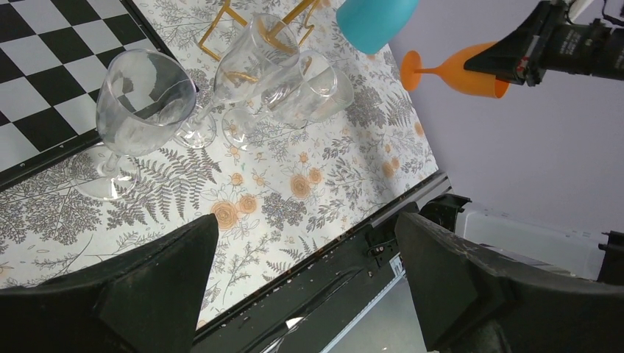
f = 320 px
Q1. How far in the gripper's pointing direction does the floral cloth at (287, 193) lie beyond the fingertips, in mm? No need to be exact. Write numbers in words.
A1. two hundred thirty-three millimetres

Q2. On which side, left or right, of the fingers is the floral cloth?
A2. left

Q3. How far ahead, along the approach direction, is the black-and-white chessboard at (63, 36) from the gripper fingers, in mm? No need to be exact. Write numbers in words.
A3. two hundred fifty-nine millimetres

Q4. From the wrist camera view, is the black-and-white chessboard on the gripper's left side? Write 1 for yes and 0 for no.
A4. 1

